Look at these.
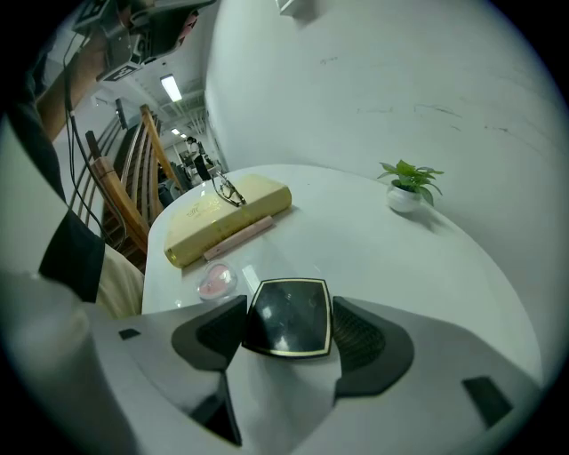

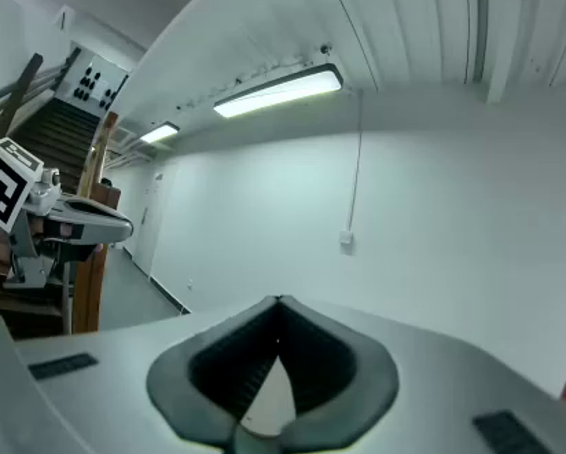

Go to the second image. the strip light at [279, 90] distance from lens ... 130.5 cm.
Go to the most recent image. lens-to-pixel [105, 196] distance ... 101.1 cm.
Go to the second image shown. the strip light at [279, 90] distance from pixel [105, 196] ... 139.2 cm.
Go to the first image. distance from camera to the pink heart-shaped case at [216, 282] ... 16.3 cm.
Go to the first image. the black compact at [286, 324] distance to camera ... 8.8 cm.
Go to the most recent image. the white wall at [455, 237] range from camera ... 110.7 cm.
